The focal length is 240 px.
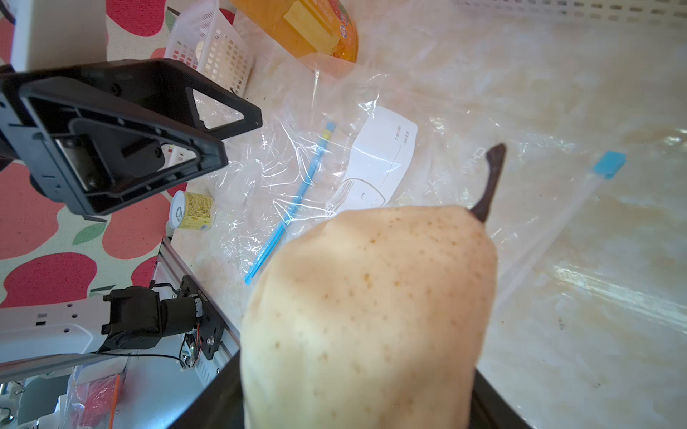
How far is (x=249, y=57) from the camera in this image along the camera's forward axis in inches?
20.25

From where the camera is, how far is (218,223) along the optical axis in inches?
20.00

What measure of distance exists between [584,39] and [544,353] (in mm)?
235

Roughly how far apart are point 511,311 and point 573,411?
6.5 centimetres

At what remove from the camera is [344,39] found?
1.039ft

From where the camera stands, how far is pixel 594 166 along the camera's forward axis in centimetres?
18.0

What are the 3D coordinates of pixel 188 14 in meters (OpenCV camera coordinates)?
(-0.351, -0.399, 0.533)

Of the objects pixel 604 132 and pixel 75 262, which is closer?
pixel 604 132

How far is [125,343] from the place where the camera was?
1.189ft

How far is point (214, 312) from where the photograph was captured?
1.484 feet

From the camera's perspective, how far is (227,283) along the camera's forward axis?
0.451 meters

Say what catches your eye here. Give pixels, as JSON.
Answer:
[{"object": "pear", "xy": [368, 308]}]

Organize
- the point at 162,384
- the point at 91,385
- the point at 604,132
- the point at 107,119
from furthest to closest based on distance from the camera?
the point at 91,385
the point at 162,384
the point at 604,132
the point at 107,119

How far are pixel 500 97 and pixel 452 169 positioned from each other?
0.073m

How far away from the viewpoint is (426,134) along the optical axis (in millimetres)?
263

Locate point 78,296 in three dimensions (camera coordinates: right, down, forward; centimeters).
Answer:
(-65.5, 20.6, 59.0)

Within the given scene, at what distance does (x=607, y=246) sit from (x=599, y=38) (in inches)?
6.03

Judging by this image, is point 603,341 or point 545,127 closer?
point 603,341
